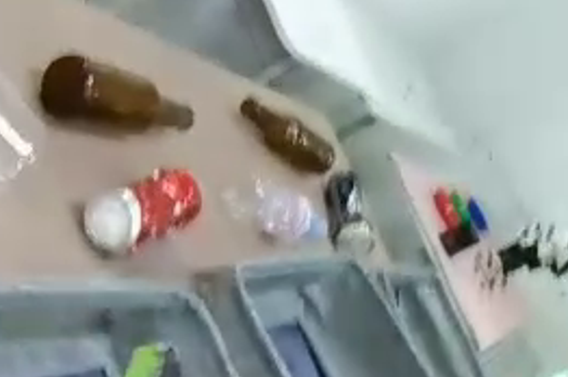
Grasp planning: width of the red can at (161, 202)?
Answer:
about 5.0 centimeters
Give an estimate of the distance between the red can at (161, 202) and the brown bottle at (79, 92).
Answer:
about 11.4 centimeters
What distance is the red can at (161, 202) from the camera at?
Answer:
about 63.3 centimeters
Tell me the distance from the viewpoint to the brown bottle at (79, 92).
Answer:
about 60.3 centimeters
